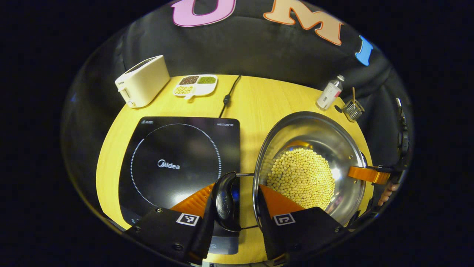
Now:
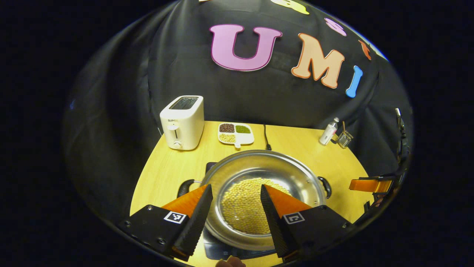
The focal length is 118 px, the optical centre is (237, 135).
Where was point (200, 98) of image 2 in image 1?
[158, 57]
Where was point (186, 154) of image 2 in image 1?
[140, 111]
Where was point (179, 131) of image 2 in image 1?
[128, 90]
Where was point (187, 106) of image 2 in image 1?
[138, 67]
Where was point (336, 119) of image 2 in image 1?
[340, 77]
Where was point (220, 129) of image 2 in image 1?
[181, 82]
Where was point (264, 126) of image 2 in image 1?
[239, 76]
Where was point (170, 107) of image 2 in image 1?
[127, 72]
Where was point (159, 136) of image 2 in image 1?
hidden
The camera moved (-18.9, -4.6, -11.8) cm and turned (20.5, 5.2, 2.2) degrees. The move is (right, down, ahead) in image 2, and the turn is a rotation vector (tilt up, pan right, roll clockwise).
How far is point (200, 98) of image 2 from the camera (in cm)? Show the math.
Same point in image 1: (158, 57)
Lens distortion: too large to triangulate
Depth by eye: about 47.0 cm
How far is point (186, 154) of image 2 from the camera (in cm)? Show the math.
Same point in image 1: (140, 111)
Lens distortion: too large to triangulate
Depth by eye: about 40.4 cm
